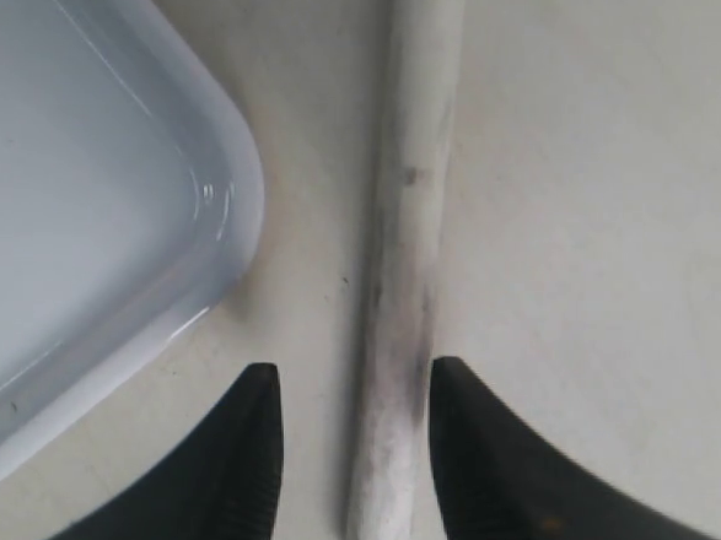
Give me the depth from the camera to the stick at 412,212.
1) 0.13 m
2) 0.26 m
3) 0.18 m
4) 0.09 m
1
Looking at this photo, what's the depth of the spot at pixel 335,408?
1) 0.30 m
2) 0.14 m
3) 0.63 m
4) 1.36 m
2
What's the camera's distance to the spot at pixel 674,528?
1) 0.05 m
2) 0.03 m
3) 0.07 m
3
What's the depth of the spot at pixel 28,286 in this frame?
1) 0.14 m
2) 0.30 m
1
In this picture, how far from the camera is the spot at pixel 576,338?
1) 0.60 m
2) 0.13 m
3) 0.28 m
2
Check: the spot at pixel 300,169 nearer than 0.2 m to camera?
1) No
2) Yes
2
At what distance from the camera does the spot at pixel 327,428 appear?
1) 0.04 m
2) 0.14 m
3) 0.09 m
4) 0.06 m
2
